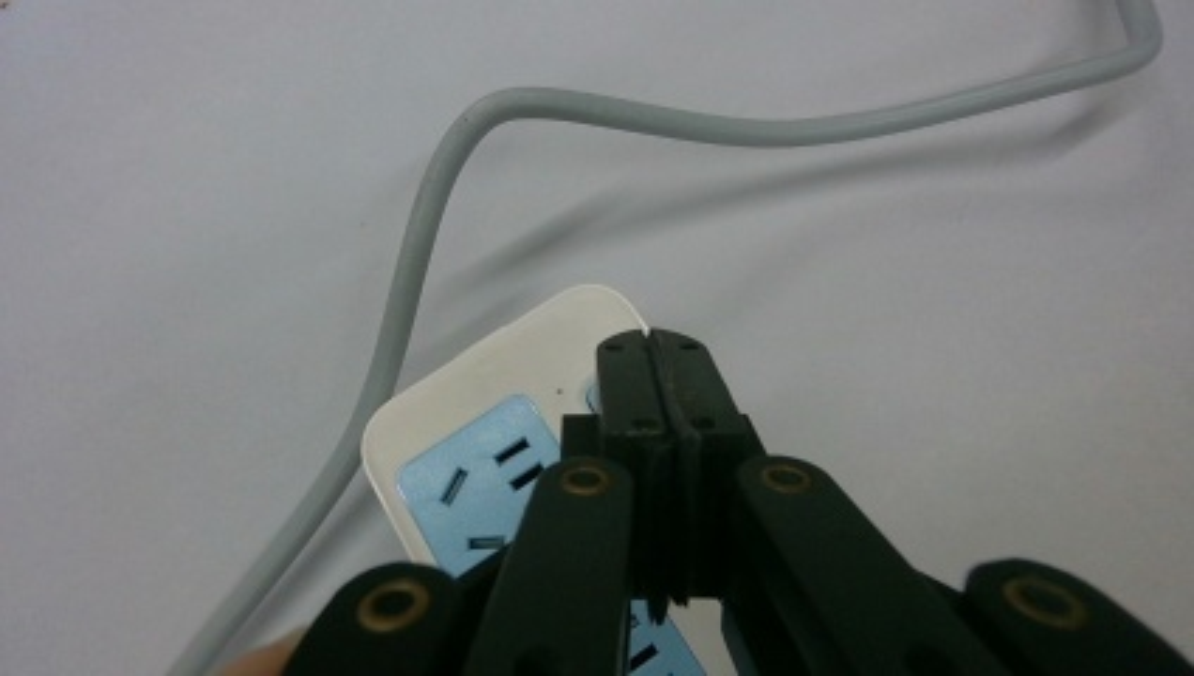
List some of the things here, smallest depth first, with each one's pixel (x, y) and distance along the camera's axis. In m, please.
- white power strip: [454, 463]; 0.134 m
- gray cable: [392, 364]; 0.158 m

